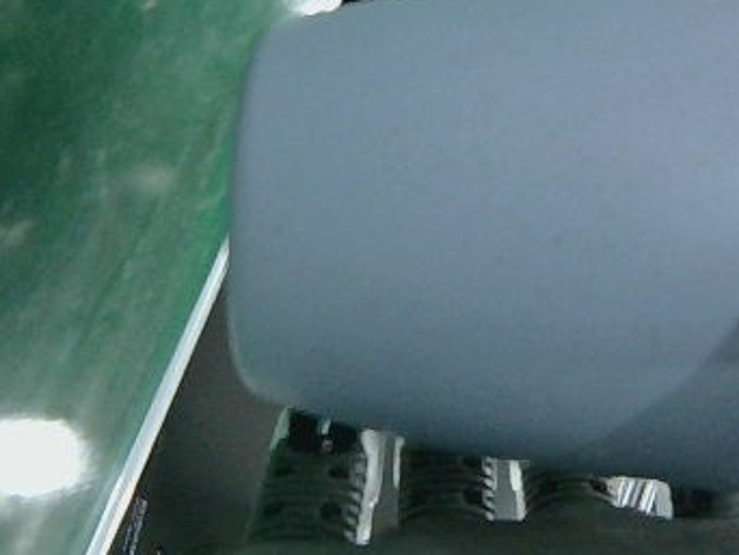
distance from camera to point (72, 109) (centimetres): 21
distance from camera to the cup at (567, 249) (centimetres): 11
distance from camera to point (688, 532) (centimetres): 11
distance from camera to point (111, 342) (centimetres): 23
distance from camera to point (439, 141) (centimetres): 11
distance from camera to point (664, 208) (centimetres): 10
